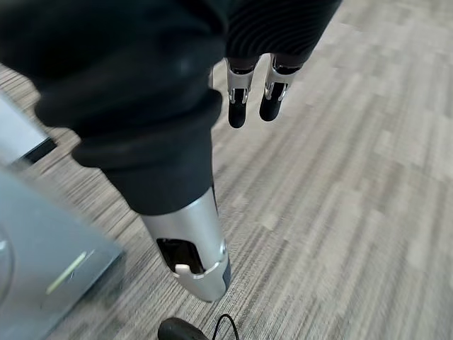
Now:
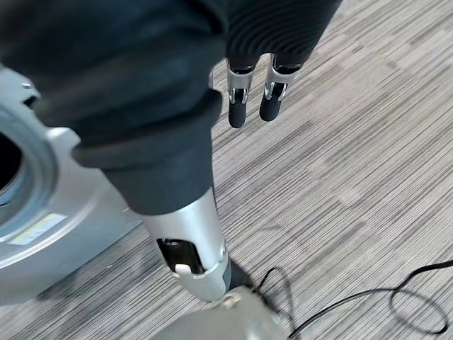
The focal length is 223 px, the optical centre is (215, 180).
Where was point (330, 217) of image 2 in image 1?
[259, 242]
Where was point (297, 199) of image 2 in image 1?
[228, 234]
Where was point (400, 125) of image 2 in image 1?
[288, 153]
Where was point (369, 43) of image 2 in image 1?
[251, 97]
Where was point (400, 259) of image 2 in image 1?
[321, 262]
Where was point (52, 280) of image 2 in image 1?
out of view
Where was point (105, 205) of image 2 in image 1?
[19, 301]
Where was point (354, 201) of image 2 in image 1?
[274, 222]
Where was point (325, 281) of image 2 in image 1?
[271, 304]
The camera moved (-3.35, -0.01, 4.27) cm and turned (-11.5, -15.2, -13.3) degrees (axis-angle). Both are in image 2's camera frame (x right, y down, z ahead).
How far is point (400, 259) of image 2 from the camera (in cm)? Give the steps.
Same point in image 1: (321, 262)
Lens distortion: small
With the camera's turn undone = (321, 262) rotated by (11.5, 15.2, 13.3) degrees = (374, 254)
Disparity in x = 374 - 400 = -26 px
Pixels from centre = 374 - 215 = 159 px
Depth = (focal length * move right - pixels from centre * move ahead) / disparity = (223 * (-3.35) - 159 * 4.27) / (-26) = (-747.05 - 678.93) / (-26) = -1425.98 / (-26) = 54.8 cm
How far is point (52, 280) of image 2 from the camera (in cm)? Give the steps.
Same point in image 1: out of view, so can't triangulate
Estimated depth: about 56.5 cm
